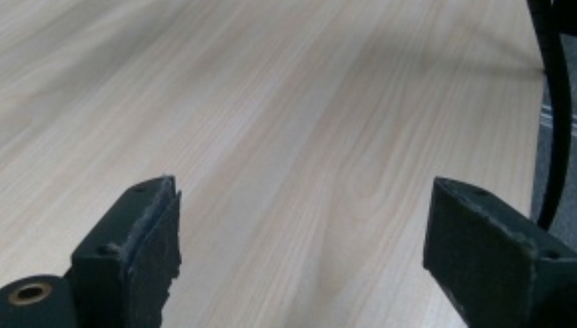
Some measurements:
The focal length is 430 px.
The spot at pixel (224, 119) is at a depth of twenty-two centimetres.
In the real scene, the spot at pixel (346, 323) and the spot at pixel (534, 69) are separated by twenty-one centimetres, point to point.
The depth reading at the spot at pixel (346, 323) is sixteen centimetres.
